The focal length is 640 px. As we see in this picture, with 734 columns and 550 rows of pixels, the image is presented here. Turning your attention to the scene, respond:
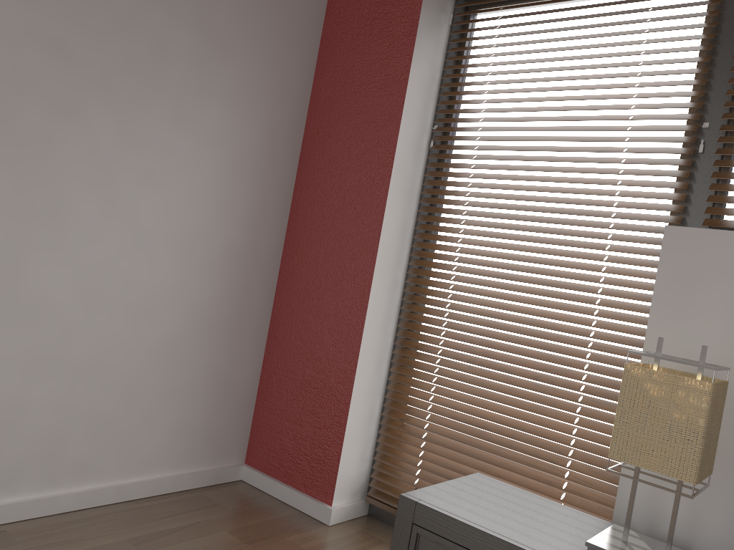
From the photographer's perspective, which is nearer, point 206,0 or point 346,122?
point 206,0

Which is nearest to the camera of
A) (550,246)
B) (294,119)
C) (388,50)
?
(550,246)

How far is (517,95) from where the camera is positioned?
2.34m

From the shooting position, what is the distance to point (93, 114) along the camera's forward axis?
1.98 metres

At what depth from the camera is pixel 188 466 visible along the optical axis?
2449 millimetres

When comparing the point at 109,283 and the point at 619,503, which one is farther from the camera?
the point at 109,283

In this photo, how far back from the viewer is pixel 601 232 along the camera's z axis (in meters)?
2.05

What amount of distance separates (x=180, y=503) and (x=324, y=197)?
50.1 inches

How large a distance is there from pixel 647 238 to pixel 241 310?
4.95 ft

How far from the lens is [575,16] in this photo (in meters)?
2.24

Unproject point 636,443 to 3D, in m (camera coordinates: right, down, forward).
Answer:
(0.58, 0.36, 1.36)

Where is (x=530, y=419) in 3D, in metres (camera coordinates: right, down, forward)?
(0.54, 0.48, 2.11)

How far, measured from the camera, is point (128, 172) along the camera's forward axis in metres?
2.09

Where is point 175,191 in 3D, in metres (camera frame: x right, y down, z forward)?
(-0.67, -0.29, 2.24)

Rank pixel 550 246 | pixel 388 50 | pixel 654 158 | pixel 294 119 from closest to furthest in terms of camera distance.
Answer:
pixel 654 158 < pixel 550 246 < pixel 388 50 < pixel 294 119

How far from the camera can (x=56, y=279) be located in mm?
1957

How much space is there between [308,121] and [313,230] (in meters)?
0.47

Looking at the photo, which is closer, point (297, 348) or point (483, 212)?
point (483, 212)

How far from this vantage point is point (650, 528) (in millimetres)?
1601

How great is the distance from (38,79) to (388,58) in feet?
4.00

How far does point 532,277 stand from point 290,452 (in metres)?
1.16

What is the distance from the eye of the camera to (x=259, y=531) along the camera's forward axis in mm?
2189

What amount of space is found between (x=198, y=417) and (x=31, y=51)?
1.38 meters
